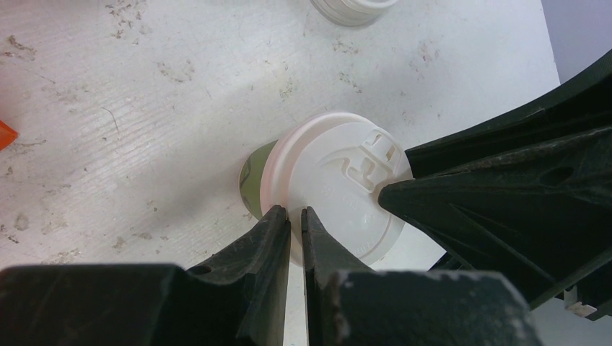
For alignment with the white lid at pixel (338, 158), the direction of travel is right.
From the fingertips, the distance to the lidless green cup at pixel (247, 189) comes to 3.8 inches.
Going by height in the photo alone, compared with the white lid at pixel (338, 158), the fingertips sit lower.
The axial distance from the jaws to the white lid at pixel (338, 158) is 1.0 inches.
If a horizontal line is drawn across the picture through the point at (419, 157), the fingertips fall below it.
